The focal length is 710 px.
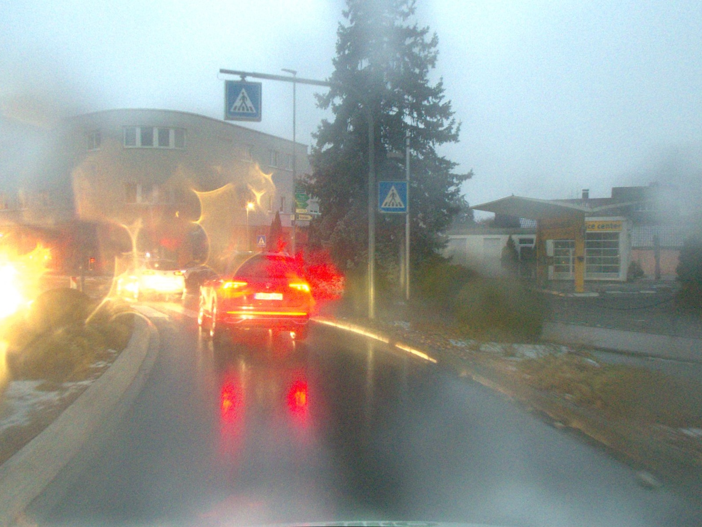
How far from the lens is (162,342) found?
41.5 feet

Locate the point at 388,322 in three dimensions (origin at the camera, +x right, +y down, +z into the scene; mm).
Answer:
(908, 1372, 17406)

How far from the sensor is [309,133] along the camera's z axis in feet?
103

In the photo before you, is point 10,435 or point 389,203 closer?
point 10,435

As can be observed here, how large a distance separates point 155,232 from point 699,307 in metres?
33.5

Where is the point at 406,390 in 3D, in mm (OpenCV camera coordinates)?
(1375, 3002, 17576)

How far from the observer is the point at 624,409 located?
279 inches

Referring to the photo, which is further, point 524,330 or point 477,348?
point 524,330

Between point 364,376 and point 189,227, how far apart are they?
29.7 meters

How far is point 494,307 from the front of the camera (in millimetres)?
14514

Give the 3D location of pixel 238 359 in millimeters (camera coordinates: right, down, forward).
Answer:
(-1955, 1595, 12307)

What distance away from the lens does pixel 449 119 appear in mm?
30735

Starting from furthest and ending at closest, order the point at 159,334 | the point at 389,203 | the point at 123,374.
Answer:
the point at 389,203, the point at 159,334, the point at 123,374

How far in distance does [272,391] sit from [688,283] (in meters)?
17.4

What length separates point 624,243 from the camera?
45.3m

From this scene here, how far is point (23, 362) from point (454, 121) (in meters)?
25.2

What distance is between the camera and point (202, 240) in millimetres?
52812

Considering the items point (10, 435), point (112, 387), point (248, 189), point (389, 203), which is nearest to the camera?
point (10, 435)

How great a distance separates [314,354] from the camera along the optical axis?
12.7 metres

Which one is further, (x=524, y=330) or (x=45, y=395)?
(x=524, y=330)

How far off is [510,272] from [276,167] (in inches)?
834

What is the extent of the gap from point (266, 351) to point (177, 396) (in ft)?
14.8

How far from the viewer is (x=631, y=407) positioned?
6.94 meters
